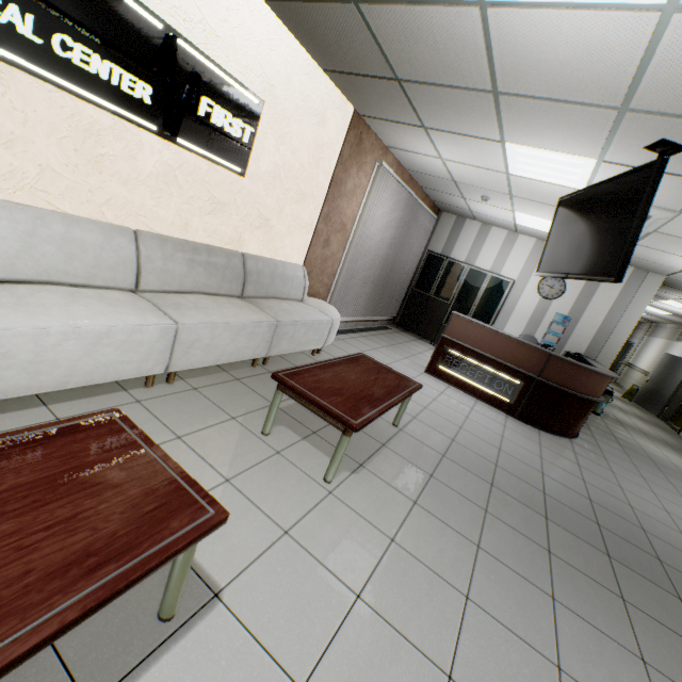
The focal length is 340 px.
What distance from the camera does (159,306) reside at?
282cm

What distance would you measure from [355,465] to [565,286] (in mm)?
7470

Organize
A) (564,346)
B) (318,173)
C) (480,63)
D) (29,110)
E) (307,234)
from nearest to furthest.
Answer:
(29,110)
(480,63)
(318,173)
(307,234)
(564,346)

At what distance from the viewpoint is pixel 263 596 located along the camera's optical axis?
5.20 ft

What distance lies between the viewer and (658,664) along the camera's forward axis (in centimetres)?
202

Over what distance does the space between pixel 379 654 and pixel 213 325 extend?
2.48 metres

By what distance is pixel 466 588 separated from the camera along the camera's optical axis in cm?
204

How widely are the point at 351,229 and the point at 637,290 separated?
6.36 metres

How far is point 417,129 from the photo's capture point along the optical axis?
4.48 m

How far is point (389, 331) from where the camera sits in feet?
28.2

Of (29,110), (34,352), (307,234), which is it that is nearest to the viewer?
(34,352)

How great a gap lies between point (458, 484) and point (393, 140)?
4844mm

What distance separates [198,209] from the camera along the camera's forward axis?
11.1 ft

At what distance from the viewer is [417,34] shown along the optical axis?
2688mm

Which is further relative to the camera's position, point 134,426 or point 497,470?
point 497,470

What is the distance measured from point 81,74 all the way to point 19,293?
4.89ft

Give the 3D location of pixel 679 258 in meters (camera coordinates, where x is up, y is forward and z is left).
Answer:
(1.35, 5.59, -5.55)

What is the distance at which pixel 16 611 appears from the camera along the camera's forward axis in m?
0.82

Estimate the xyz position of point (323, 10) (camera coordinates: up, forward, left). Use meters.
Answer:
(2.74, 2.82, 0.15)

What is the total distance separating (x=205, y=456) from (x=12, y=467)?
1197 millimetres

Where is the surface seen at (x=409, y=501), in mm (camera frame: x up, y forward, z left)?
(-1229, 2613, -527)

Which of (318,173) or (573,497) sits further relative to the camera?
(318,173)

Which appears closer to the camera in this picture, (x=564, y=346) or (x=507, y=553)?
(x=507, y=553)
